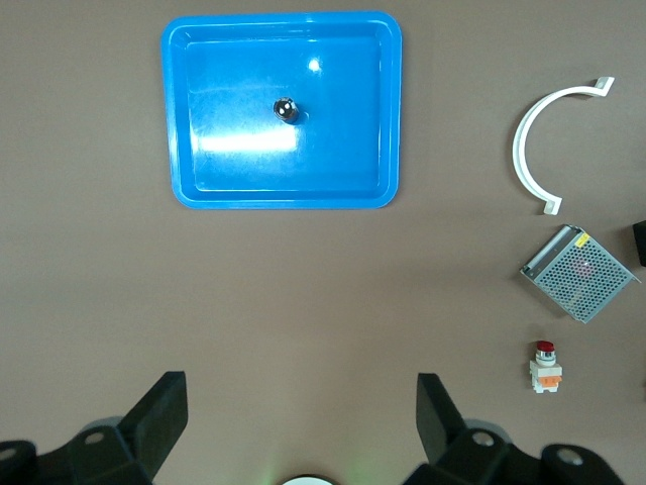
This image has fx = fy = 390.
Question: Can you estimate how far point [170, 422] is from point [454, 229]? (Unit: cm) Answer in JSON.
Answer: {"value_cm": 53.6}

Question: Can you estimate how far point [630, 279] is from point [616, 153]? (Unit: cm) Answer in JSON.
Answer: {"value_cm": 18.6}

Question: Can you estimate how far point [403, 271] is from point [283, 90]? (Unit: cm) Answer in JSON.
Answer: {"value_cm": 32.7}

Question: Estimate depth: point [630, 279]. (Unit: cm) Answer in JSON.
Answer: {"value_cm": 56.5}

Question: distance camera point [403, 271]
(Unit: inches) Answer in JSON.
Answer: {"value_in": 24.3}

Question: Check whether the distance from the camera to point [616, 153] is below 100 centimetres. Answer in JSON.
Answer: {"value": true}

